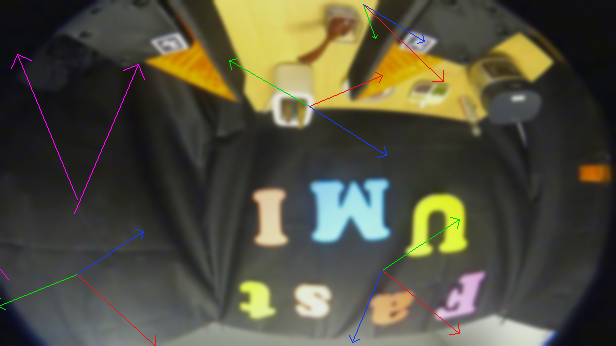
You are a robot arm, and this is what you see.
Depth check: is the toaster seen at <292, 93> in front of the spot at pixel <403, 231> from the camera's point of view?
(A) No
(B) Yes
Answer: (B) Yes
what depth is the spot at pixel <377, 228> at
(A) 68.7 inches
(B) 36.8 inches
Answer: (B) 36.8 inches
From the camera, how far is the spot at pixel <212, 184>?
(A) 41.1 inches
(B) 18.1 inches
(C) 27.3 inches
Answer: (A) 41.1 inches
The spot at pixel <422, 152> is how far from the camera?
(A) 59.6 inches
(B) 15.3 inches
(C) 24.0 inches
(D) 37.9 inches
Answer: (D) 37.9 inches
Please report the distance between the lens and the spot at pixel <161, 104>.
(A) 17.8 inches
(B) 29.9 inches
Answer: (B) 29.9 inches
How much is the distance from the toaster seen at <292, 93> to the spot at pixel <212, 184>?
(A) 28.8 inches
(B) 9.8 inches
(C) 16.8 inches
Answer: (A) 28.8 inches
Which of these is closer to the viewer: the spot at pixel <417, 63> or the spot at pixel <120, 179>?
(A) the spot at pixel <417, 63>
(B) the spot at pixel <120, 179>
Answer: (A) the spot at pixel <417, 63>
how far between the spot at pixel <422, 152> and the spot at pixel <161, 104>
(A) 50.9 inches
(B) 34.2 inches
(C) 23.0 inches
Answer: (A) 50.9 inches
